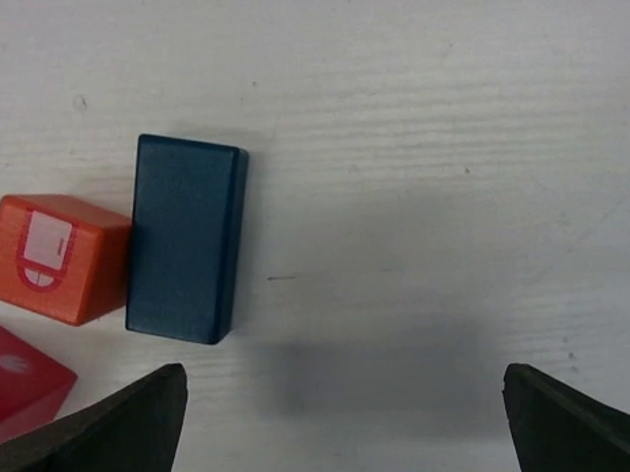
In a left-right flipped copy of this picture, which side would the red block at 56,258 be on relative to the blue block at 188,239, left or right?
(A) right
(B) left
(A) right
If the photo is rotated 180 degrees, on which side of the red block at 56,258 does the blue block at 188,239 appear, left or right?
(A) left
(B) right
(A) left
